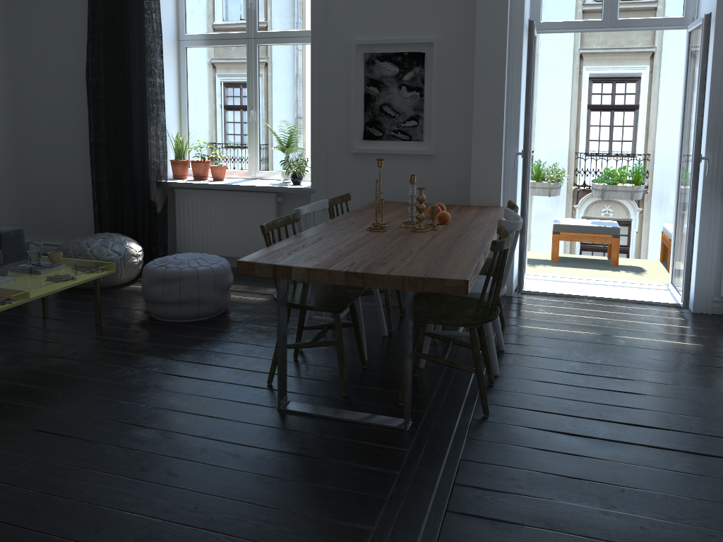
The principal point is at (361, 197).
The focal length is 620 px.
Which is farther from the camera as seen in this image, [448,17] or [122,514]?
[448,17]

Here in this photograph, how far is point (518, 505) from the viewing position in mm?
2178

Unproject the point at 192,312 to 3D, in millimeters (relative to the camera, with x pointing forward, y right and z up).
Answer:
(4089, -1112, -759)

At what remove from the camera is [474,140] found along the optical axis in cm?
456

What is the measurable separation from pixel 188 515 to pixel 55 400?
3.98ft

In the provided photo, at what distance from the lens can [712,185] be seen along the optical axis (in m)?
4.29

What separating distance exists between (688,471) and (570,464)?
44 centimetres

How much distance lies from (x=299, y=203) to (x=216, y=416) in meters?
2.74

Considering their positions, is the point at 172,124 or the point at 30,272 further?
the point at 30,272

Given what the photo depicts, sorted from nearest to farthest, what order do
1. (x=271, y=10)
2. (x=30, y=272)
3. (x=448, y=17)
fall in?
(x=448, y=17) → (x=271, y=10) → (x=30, y=272)

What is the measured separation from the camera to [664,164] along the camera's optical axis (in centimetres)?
1188

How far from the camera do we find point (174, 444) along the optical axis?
257cm

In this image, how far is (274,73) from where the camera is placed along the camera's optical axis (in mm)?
5709

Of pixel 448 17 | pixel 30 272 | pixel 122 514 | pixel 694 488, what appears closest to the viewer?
pixel 122 514

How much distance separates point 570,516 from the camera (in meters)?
2.11

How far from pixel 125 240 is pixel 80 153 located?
132cm

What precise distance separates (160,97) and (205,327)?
7.57 ft

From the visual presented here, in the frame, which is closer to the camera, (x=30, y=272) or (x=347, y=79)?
(x=347, y=79)

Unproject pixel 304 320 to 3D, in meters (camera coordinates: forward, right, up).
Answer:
(3.41, -0.31, -0.68)

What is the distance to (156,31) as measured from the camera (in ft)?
17.4

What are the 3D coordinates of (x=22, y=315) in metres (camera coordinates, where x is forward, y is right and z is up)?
(4.21, -2.29, -0.80)

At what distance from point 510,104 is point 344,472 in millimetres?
3078

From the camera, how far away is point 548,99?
12.4m
